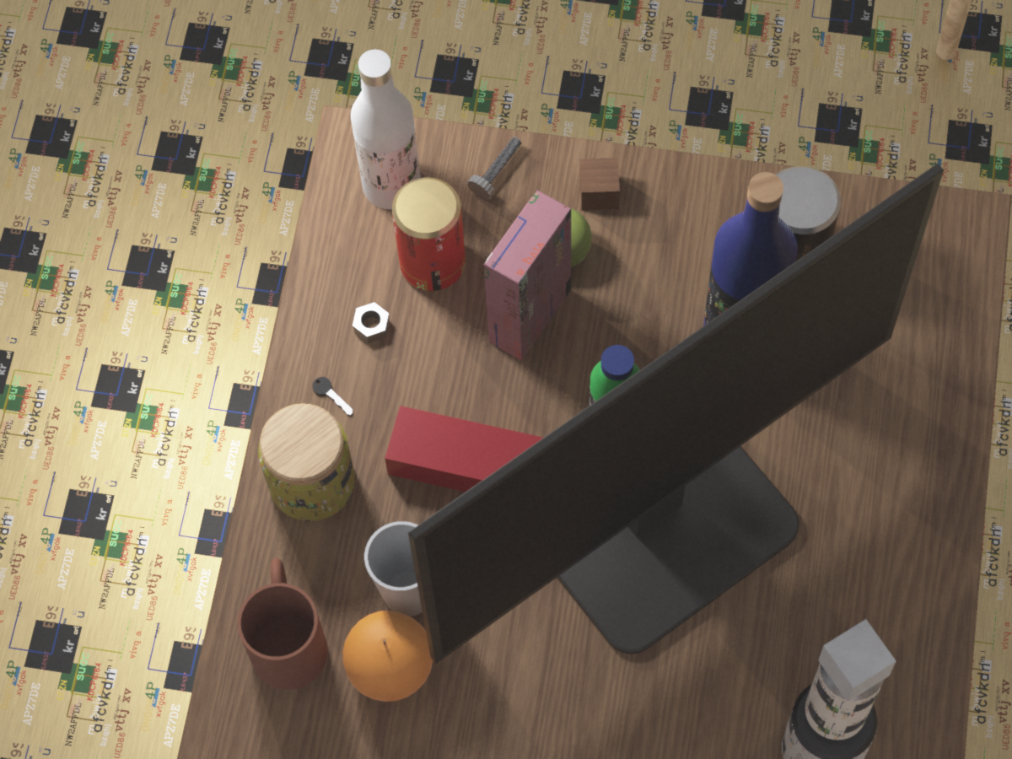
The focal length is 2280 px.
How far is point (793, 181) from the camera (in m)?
2.187
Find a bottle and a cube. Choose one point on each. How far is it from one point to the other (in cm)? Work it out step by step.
Bottle: at (383, 131), depth ~ 217.4 cm
Cube: at (857, 660), depth ~ 181.3 cm
Gap in the image plane ~ 60.8 cm
Depth gap = 217.4 - 181.3 = 36.1 cm
Distance = sqrt(gap in the image plane**2 + depth gap**2) = sqrt(60.8**2 + 36.1**2) = 70.7 cm
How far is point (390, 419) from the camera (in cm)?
221.6
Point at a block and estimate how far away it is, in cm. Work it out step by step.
Position in the image: (449, 449)
Edges: (454, 489), (469, 421)
Apparent span = sqrt((469 - 454)**2 + (489 - 421)**2) = 70 px
Physical span ~ 6.7 cm
Depth = focal length * physical span / apparent span = 2280 * 6.7 / 70 = 218.2 cm
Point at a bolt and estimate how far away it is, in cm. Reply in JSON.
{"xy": [486, 181], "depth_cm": 228.8}
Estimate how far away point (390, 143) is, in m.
2.189
